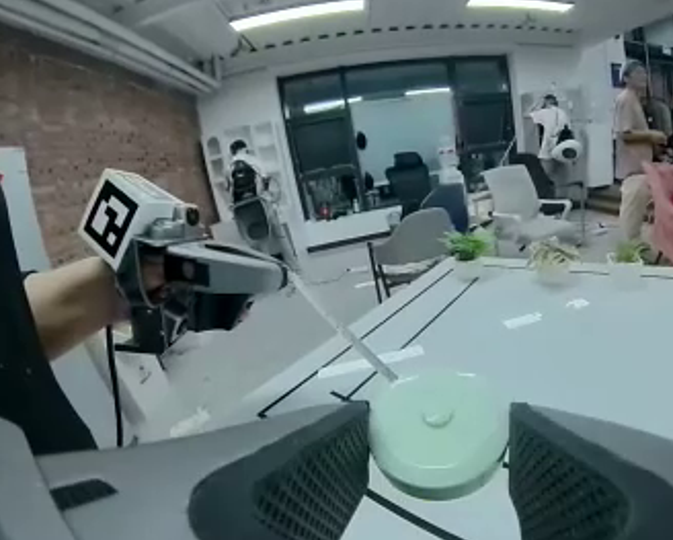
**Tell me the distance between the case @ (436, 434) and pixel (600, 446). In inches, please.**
About 2.3 in.

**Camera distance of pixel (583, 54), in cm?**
About 309.5 cm.

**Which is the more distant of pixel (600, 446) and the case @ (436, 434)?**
The case @ (436, 434).

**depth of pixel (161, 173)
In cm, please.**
About 333.3 cm.

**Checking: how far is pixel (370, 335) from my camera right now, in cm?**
About 48.6 cm.

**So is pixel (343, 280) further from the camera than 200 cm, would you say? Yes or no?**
Yes.

